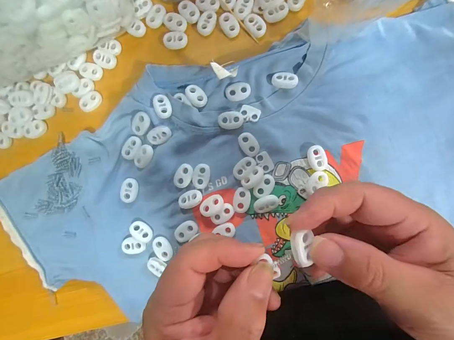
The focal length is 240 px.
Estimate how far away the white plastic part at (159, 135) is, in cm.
22.0
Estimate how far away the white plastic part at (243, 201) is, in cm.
21.5
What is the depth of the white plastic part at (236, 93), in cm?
21.9
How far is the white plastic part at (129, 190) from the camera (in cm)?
22.4
